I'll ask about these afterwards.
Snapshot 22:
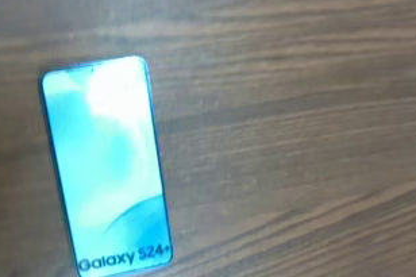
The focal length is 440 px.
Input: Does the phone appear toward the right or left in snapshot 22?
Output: left
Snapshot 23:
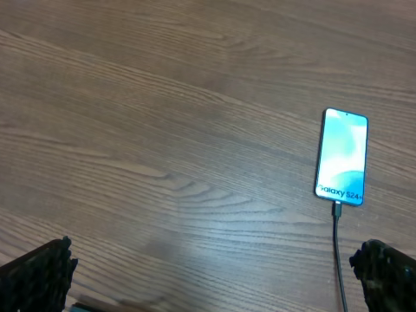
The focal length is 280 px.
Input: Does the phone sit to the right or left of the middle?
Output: right
